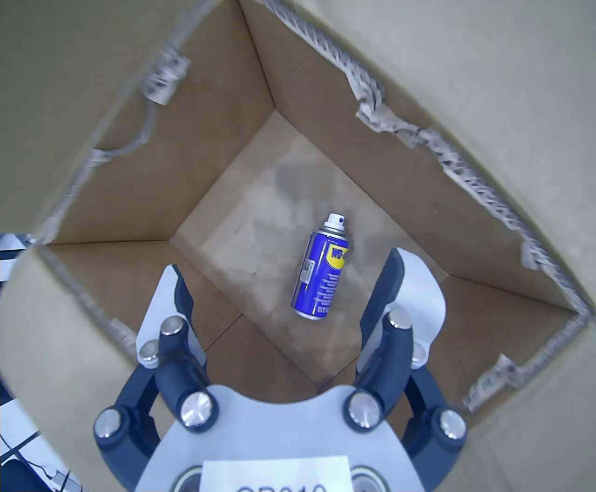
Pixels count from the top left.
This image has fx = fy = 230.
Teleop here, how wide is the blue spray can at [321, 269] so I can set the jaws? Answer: roughly 4.3 cm
